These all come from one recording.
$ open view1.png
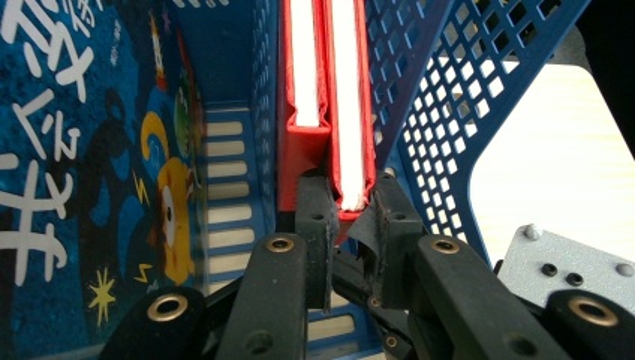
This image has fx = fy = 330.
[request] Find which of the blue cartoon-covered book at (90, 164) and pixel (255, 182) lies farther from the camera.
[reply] pixel (255, 182)
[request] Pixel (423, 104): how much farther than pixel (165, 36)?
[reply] roughly 11.7 centimeters
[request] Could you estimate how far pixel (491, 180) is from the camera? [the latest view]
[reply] roughly 39.5 centimeters
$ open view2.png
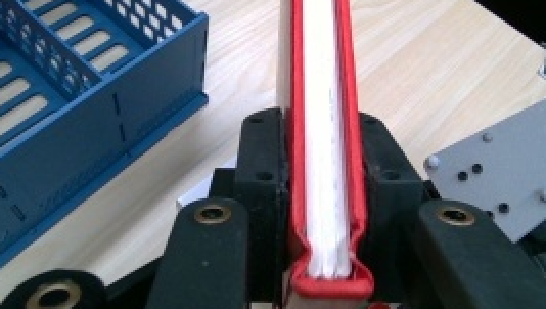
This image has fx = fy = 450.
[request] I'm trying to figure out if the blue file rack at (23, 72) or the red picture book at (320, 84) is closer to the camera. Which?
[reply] the red picture book
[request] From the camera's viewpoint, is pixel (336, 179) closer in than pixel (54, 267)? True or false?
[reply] true
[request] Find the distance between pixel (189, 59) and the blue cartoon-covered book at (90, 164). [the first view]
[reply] roughly 19.4 centimeters
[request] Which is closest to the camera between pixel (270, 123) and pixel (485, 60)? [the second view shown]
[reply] pixel (270, 123)
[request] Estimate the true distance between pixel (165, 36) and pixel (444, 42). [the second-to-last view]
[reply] roughly 22.4 centimeters
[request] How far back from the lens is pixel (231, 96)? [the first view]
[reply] roughly 35.1 centimeters
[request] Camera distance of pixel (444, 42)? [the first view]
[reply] roughly 28.4 centimeters
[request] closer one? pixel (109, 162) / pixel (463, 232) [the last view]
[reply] pixel (463, 232)
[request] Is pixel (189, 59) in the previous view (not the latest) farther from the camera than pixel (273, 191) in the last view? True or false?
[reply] true
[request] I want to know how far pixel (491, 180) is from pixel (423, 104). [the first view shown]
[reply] roughly 15.0 centimeters
